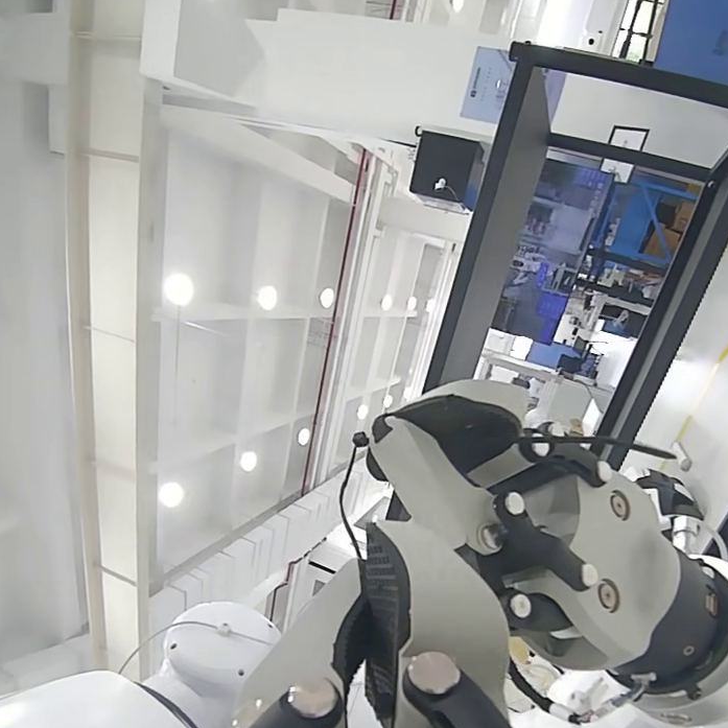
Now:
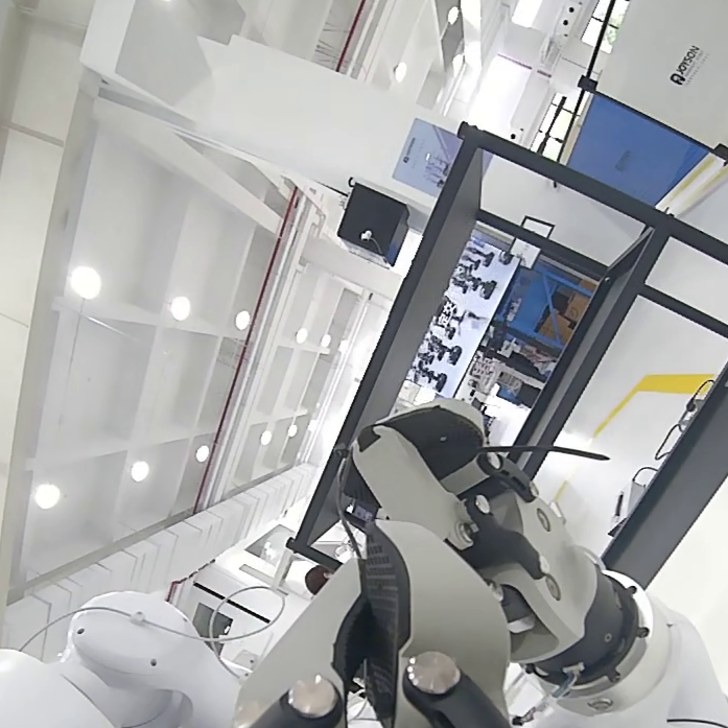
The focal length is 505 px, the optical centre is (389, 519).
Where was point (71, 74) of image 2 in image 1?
[135, 88]
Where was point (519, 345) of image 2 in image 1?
[622, 270]
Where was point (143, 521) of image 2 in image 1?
[258, 508]
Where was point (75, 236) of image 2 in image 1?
[164, 246]
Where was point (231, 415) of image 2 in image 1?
[326, 394]
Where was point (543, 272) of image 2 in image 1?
[642, 184]
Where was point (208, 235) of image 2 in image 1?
[284, 220]
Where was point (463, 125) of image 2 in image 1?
[515, 46]
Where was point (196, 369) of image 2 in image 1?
[290, 354]
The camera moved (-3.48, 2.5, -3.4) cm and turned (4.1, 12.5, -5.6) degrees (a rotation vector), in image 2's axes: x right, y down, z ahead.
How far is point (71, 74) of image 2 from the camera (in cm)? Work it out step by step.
Same point in image 1: (135, 88)
Lens distortion: too large to triangulate
Depth ≈ 227.2 cm
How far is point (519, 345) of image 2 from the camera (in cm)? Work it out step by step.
Same point in image 1: (622, 270)
Lens distortion: too large to triangulate
Depth ≈ 379.5 cm
